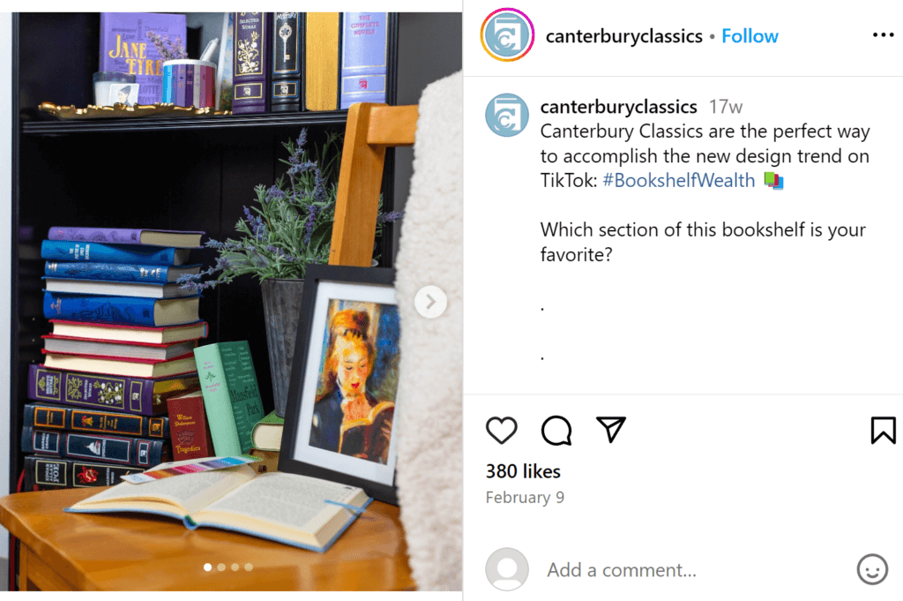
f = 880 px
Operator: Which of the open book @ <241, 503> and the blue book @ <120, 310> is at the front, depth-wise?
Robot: open book
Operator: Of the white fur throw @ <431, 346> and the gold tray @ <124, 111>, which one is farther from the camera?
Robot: gold tray
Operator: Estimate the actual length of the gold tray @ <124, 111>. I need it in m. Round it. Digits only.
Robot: 0.26
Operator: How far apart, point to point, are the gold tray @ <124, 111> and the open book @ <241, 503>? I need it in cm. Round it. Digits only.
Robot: 64
